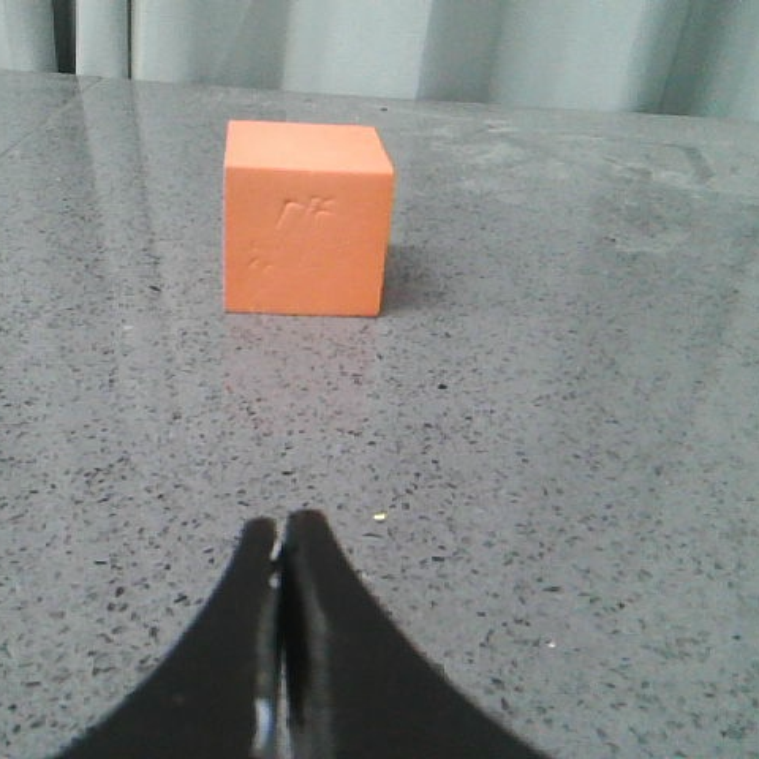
The orange cube at pixel <305, 219> has a width of 61 mm.
